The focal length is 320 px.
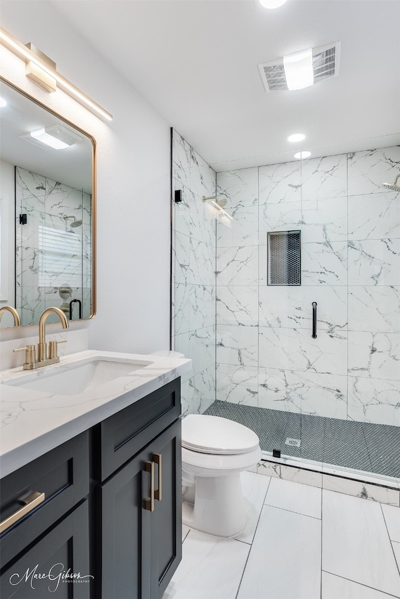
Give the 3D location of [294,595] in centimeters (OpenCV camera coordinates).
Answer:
(37, 117, 127)

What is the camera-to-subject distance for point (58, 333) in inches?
52.9

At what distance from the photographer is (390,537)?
1576 millimetres

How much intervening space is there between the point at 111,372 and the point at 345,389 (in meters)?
1.96

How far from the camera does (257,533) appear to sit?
1.61 metres

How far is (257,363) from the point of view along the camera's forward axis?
8.82ft

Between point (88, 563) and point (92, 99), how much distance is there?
5.86ft

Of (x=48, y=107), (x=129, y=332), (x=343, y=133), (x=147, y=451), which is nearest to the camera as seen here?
(x=147, y=451)

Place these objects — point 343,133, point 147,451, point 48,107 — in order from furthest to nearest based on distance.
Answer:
point 343,133
point 48,107
point 147,451

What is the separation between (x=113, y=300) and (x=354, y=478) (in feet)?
5.80

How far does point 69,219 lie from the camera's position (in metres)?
1.40

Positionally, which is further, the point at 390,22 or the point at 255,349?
the point at 255,349

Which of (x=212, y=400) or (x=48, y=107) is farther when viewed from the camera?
(x=212, y=400)

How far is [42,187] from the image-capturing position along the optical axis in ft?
4.18

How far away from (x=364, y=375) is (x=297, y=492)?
3.44 ft

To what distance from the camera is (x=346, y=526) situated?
65.2 inches

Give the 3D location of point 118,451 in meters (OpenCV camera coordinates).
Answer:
(-0.22, 0.41, 0.86)

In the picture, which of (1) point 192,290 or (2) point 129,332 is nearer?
(2) point 129,332

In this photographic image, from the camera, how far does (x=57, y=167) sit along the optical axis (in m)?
1.35

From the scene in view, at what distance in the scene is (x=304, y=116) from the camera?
215 cm

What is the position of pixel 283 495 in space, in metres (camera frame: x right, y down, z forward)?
(0.50, 1.17, 1.92)

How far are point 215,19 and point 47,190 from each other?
1.03m

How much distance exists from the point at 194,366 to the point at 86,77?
1937 millimetres
